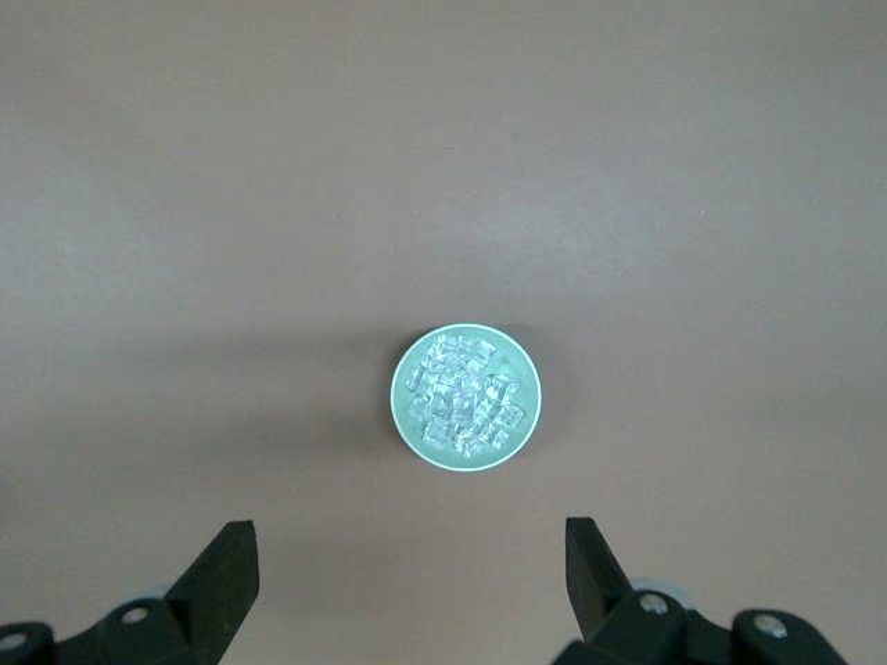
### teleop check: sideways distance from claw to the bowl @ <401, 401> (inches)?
Left 1.1 in

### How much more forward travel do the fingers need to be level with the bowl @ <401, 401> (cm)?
About 33.7 cm

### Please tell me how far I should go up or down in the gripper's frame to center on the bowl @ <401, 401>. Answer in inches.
Down 1.6 in

